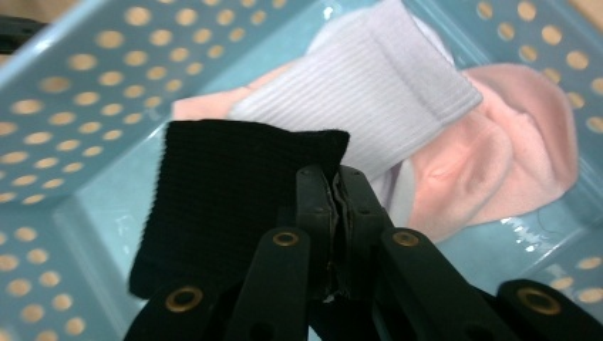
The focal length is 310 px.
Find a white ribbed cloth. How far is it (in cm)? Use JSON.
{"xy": [376, 87], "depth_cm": 14.8}
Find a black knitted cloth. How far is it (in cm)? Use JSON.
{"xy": [231, 164], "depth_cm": 14.4}
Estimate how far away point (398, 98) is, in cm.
14.5
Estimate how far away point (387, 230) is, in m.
0.073
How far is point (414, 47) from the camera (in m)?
0.144
